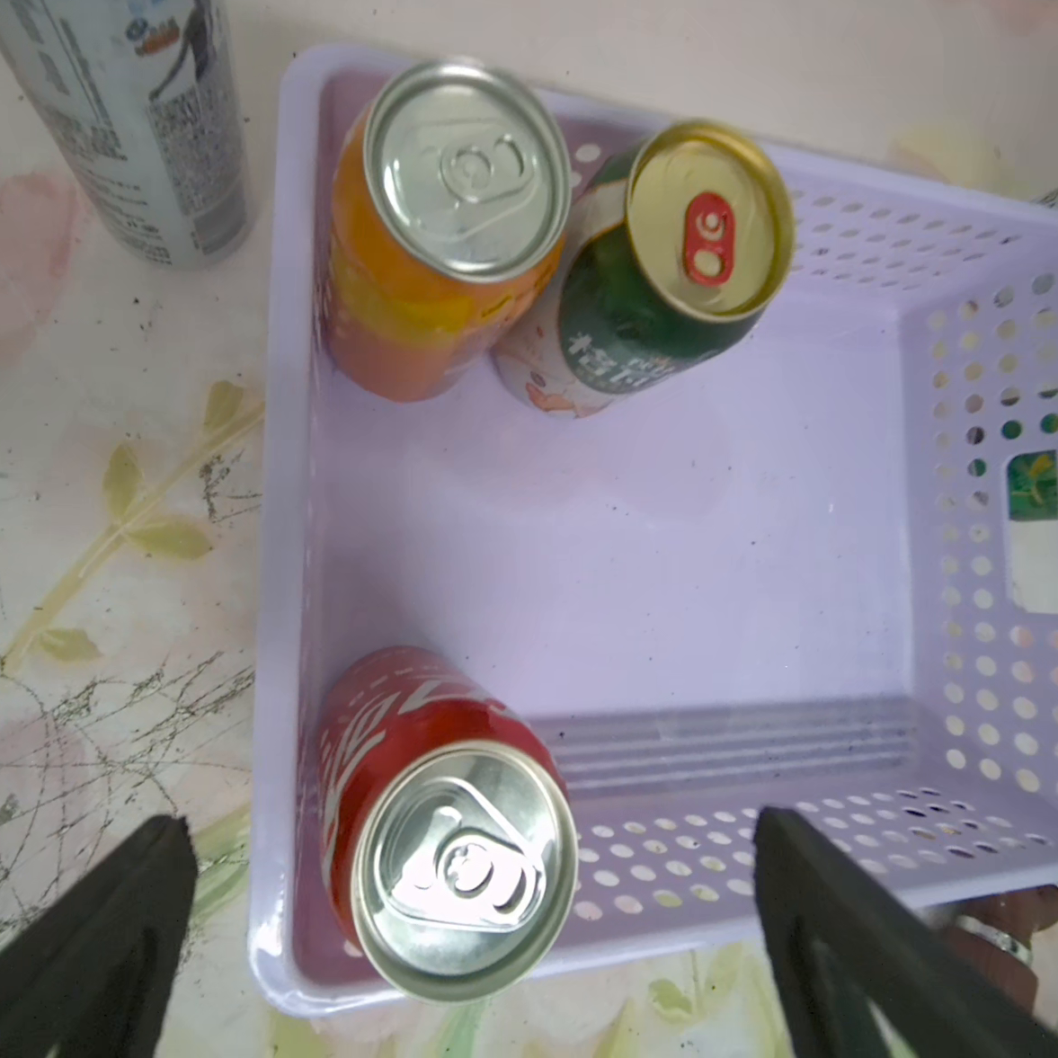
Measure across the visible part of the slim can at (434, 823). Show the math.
Real size ≈ 6.0 cm
Edges: (321, 829), (572, 817)
Size in pixels = √((572 - 321)² + (829 - 817)²) = 251 px
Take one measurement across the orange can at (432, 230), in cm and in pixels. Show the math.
Real size ≈ 6.0 cm
Edges: (332, 209), (558, 258)
Size in pixels = √((558 - 332)² + (258 - 209)²) = 231 px
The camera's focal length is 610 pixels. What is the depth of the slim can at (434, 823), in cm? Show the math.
Distance from the camera = focal length · real size / size in pixels = 610 · 6.0 / 251 = 14.6 cm
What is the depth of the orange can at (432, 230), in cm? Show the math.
Distance from the camera = focal length · real size / size in pixels = 610 · 6.0 / 231 = 15.8 cm
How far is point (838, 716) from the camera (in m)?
0.31
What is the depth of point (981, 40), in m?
0.38
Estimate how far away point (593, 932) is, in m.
0.19
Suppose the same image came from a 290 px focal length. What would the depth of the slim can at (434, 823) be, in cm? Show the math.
Distance from the camera = focal length · real size / size in pixels = 290 · 6.0 / 251 = 6.9 cm
